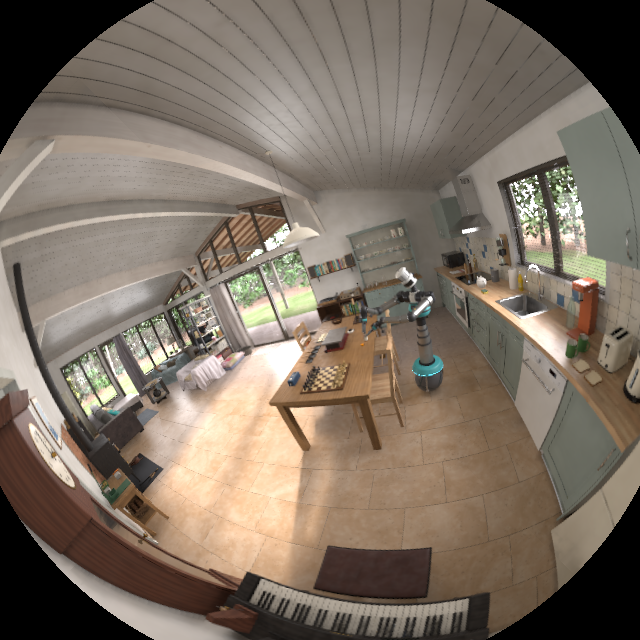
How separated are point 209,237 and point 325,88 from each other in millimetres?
5430

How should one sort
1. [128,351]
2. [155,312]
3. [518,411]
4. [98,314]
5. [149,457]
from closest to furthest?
1. [518,411]
2. [149,457]
3. [98,314]
4. [128,351]
5. [155,312]

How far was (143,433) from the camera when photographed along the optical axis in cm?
307.3

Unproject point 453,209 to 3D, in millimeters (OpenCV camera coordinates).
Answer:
(2299, -1903, 2911)

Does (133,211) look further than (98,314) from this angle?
No

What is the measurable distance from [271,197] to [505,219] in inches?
181.79

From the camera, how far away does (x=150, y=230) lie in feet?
10.353

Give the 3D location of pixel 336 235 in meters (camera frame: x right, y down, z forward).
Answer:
(0.358, -1.835, 4.467)

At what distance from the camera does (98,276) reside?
8.931 feet

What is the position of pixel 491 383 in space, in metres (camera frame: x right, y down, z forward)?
(1.956, 0.724, 1.863)

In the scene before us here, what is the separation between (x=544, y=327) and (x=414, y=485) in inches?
63.33

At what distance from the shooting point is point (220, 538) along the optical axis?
108.9 centimetres

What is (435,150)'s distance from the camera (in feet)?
5.609

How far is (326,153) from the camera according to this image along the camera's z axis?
6.958 feet

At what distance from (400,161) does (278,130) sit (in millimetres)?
1727

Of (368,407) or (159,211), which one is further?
(159,211)

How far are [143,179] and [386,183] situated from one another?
4.021 metres

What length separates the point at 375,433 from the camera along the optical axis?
1702 millimetres

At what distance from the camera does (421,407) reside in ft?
6.814

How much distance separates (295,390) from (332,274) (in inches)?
133.07

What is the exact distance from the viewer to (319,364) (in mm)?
2263

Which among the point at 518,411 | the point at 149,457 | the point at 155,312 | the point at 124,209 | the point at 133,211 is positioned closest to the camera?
the point at 518,411

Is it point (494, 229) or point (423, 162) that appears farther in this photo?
point (423, 162)
